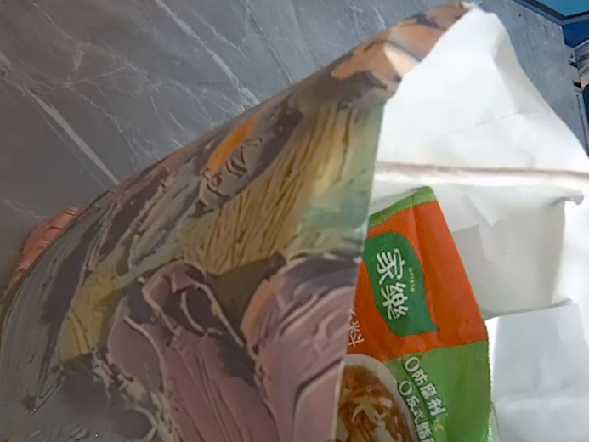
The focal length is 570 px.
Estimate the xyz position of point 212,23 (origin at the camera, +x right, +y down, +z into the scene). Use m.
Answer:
(-0.060, -0.135, 0.451)

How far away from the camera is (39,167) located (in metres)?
0.34

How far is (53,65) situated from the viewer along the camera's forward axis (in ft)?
1.21

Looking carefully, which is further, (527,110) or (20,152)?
(20,152)

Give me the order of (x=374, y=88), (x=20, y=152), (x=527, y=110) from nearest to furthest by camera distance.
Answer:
(x=374, y=88)
(x=527, y=110)
(x=20, y=152)

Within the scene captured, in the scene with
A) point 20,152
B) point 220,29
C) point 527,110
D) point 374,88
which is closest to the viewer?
point 374,88

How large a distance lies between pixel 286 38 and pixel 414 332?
34.7cm

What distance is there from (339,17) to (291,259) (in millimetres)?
478

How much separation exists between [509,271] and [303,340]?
0.16m

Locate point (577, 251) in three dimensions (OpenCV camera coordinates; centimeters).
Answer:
(11.2, 1.2, 22.3)

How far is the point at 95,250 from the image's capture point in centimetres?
15.2

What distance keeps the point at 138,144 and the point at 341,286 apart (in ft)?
1.05

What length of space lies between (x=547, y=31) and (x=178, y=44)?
58.4 cm

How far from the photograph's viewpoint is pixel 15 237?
0.33 m

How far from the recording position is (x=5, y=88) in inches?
13.64

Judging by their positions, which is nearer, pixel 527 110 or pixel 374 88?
pixel 374 88

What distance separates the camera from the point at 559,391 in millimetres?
217

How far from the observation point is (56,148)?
0.35 metres

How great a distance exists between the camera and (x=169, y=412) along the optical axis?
11.1cm

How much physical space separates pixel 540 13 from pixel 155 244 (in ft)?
2.61

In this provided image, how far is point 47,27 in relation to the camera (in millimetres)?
372

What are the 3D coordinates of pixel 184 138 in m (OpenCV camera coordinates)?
(-0.075, -0.050, 0.409)
